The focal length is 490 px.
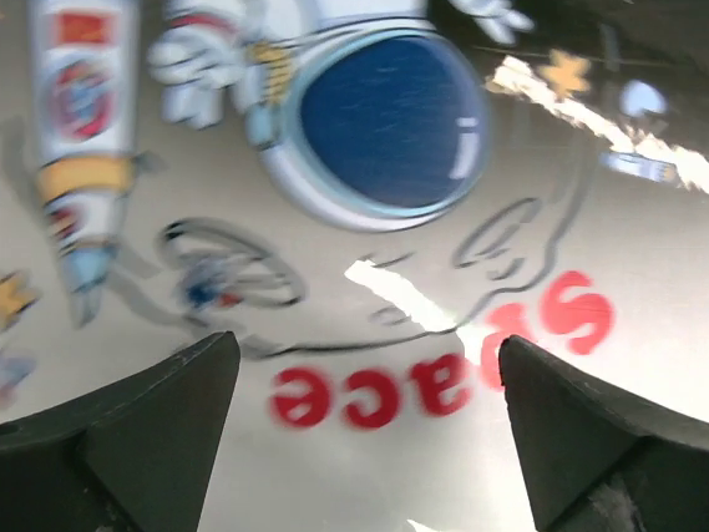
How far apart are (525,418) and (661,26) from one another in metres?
0.17

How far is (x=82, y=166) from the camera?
6.18 inches

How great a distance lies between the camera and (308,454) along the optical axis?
0.522 ft

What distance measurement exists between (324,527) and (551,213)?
0.14m

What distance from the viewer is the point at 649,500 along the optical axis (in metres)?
0.07

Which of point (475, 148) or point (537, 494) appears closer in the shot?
point (537, 494)

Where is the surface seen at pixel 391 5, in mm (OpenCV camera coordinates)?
(13, -92, 173)

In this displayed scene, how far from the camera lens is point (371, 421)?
163 millimetres

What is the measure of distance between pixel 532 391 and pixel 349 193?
0.09 m

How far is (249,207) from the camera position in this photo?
0.534ft

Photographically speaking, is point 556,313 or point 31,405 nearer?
point 31,405

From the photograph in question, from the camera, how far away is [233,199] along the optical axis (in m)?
0.16

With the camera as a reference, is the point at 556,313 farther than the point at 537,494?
Yes

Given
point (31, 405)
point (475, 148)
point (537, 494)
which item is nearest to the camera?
point (537, 494)

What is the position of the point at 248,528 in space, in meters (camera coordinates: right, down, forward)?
(-0.035, 0.086, 0.156)

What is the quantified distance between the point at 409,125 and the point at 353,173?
0.088 feet

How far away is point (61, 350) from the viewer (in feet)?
0.50

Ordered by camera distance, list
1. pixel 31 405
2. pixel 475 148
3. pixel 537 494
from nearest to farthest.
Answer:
pixel 537 494 < pixel 31 405 < pixel 475 148

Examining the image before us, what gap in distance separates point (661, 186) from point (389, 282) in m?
0.11

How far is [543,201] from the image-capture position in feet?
0.58

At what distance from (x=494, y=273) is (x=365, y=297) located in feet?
0.16

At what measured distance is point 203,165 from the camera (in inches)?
6.37

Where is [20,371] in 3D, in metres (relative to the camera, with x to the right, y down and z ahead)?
(-0.102, 0.033, 0.150)
